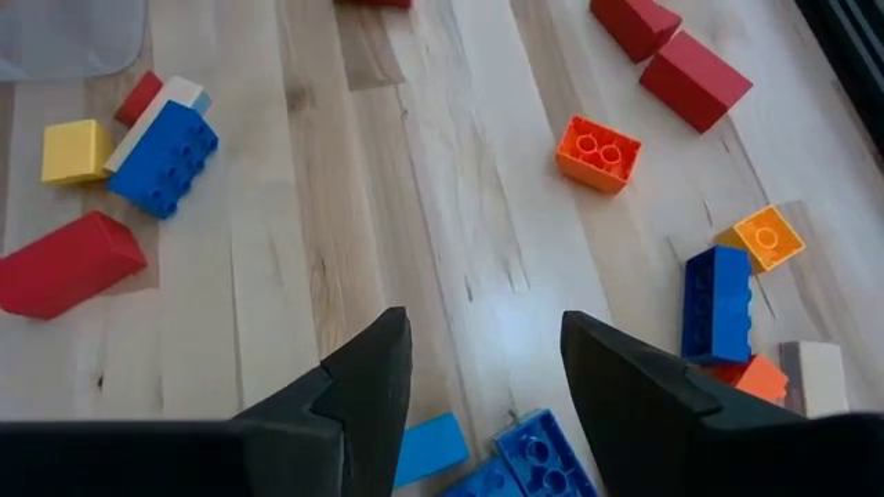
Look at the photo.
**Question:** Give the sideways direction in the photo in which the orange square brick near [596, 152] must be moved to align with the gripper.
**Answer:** left

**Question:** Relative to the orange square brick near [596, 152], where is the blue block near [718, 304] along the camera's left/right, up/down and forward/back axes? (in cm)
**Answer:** right by 5.5, down by 9.2, back by 3.9

